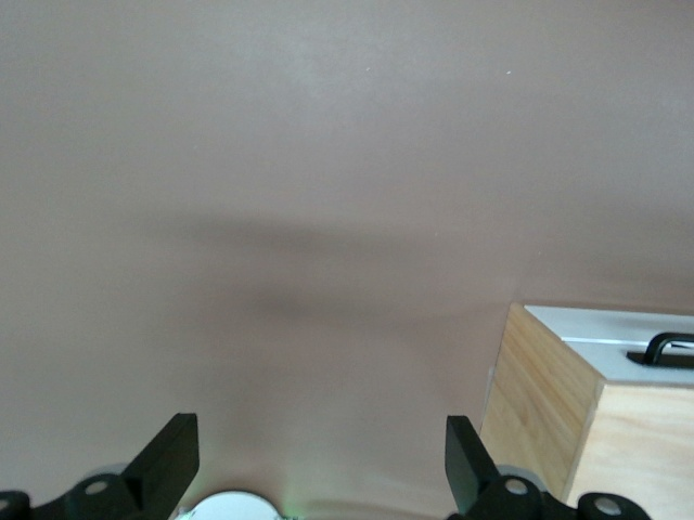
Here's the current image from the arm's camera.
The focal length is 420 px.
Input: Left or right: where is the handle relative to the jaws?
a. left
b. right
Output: b. right
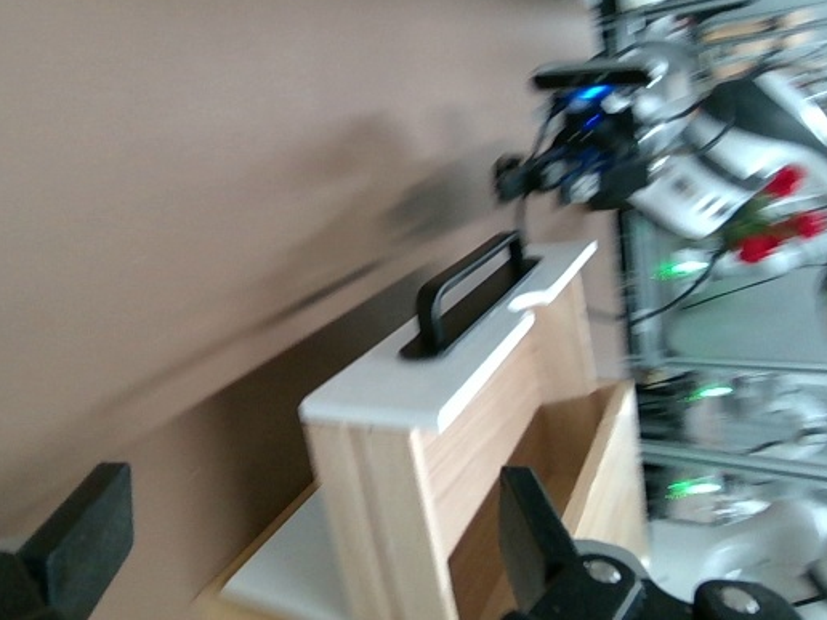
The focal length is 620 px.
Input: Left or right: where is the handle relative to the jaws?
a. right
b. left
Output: a. right
